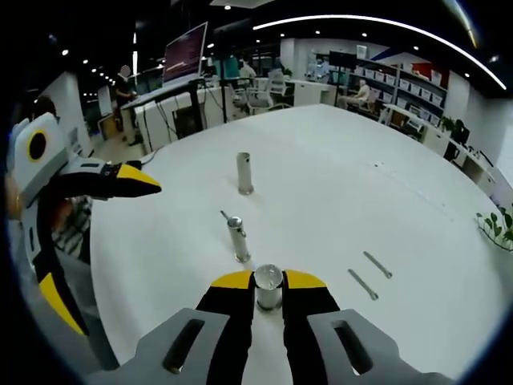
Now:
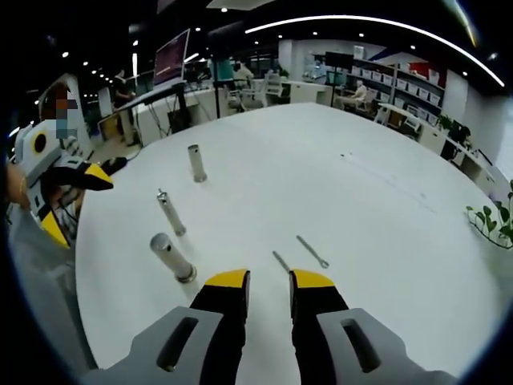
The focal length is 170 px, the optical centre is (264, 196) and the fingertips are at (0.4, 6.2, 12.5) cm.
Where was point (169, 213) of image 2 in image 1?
[237, 241]
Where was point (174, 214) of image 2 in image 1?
[242, 242]
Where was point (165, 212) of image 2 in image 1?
[233, 240]
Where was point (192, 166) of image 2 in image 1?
[239, 177]
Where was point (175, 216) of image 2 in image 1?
[243, 244]
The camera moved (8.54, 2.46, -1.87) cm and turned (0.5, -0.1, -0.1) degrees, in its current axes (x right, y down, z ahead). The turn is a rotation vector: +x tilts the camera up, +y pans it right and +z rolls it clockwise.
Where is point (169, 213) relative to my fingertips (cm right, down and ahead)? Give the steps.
In image 1: (237, 241)
Lens distortion: too large to triangulate
Depth by eye ≈ 17.4 cm
Right of the camera ≈ -10.9 cm
Down from the camera ≈ 2.0 cm
From the fingertips = (right, down, depth) - fingertips = (-10.9, 2.0, 17.4) - (0.4, 6.2, 12.5) = (-11.3, -4.2, 4.9) cm
Between the fingers? no
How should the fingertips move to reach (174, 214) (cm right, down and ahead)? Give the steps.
In image 1: (242, 242)
Lens distortion: too large to triangulate
Depth by eye ≈ 18.0 cm
Right of the camera ≈ -10.6 cm
Down from the camera ≈ 2.2 cm
From the fingertips = (right, down, depth) - fingertips = (-10.6, 2.2, 18.0) - (0.4, 6.2, 12.5) = (-11.0, -4.0, 5.5) cm
Between the fingers? no
